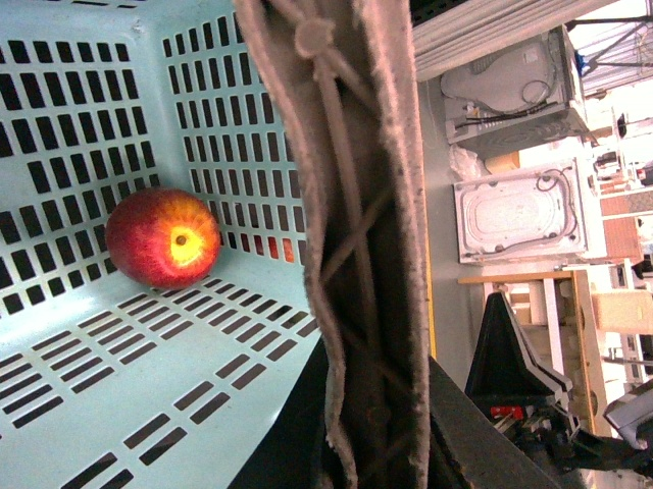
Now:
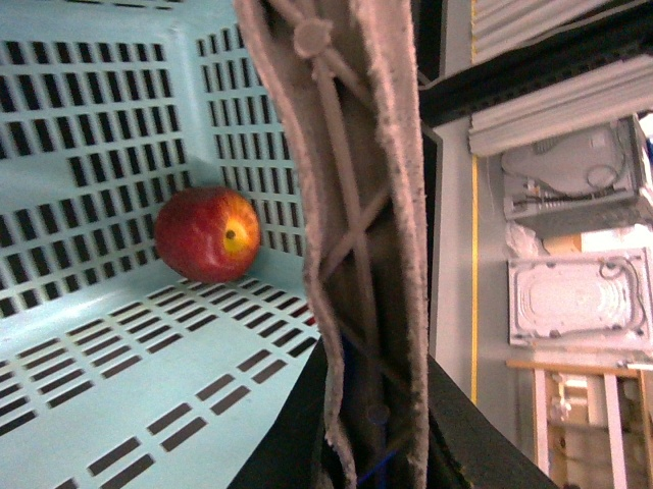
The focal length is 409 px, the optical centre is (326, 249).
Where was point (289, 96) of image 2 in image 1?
moved
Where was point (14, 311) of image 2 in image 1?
out of view
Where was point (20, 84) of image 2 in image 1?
out of view
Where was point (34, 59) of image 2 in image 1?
out of view
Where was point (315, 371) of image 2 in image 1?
on the gripper
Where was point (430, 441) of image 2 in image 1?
on the gripper
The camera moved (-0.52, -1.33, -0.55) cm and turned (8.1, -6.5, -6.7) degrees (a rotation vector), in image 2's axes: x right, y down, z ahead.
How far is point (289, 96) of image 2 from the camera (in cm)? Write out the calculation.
Match in image 1: it moved, so can't triangulate
Estimated depth ~ 6.8 cm
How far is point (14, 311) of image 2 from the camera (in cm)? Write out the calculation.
Match in image 1: out of view, so can't triangulate
Estimated depth ~ 26.5 cm
